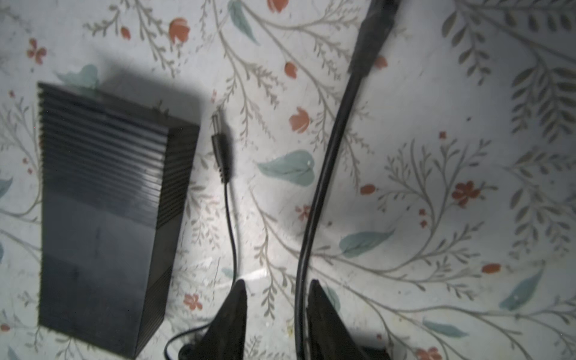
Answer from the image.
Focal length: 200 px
**Question:** Relative to the hand, does the ribbed black block seen at (118, 151) fall on the left or right?
**Answer:** Left.

**Question:** How far in front of the end effector tip, along its axis, is the ribbed black block seen at (118, 151)? A rough figure will do.
**Answer:** 3cm.

